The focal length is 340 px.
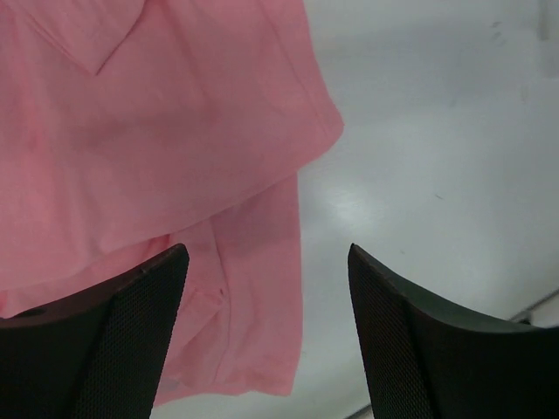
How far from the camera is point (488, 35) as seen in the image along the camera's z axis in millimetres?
340

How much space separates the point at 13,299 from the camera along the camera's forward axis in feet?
0.72

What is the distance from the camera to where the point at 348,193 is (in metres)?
0.32

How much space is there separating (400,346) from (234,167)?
198mm

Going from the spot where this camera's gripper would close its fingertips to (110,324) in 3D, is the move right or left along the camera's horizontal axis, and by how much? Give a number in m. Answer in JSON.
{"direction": "left", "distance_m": 0.035}

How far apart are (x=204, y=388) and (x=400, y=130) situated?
29.7cm

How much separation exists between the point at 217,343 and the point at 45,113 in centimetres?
21.0

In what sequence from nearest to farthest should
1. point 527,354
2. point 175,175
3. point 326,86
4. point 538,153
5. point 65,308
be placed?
1. point 527,354
2. point 65,308
3. point 175,175
4. point 326,86
5. point 538,153

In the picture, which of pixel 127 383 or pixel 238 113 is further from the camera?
pixel 238 113

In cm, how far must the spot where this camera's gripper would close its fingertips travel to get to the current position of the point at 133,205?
13.0

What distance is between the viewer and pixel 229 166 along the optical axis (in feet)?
0.85

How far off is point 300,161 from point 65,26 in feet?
0.58

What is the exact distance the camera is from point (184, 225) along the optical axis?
0.26 metres

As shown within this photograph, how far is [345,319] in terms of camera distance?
14.18 inches

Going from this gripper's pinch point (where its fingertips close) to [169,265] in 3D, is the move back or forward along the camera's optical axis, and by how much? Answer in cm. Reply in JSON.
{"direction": "back", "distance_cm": 2.1}

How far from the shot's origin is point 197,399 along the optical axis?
30.5cm

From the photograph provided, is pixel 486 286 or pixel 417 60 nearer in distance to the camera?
pixel 417 60

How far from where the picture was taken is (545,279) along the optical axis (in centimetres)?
54.3

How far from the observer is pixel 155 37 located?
0.700 ft

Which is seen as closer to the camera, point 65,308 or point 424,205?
point 65,308

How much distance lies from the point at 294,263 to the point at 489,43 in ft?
0.97

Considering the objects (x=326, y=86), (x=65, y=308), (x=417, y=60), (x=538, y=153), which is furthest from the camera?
(x=538, y=153)

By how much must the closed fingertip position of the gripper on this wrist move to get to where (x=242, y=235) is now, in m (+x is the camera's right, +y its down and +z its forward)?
(-0.024, 0.002, 0.130)

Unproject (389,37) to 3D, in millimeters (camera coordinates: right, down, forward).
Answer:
(94, -150, 290)

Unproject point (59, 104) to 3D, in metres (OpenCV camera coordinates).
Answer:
(-0.130, -0.064, 0.200)

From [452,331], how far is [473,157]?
38.0cm

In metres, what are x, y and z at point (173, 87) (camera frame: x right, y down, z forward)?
(-0.070, -0.083, 0.227)
